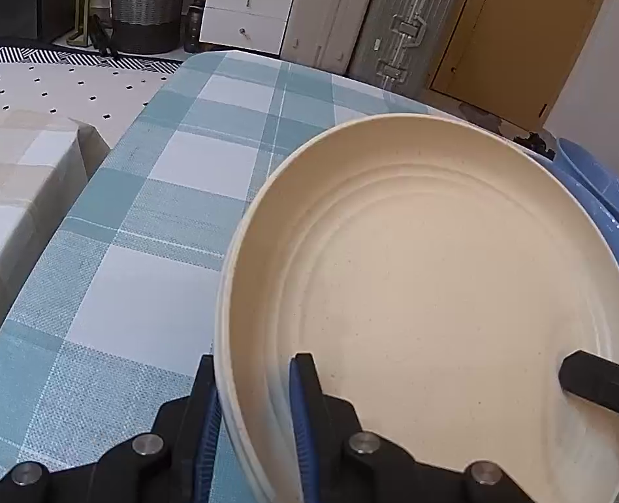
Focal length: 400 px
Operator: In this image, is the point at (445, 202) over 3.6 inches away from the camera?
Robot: yes
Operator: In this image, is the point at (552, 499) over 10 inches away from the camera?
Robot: no
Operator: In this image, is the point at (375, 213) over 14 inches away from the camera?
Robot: no
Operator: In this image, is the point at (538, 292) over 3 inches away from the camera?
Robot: yes
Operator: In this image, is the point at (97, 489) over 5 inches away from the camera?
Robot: no
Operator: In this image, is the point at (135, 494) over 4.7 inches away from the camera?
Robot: no
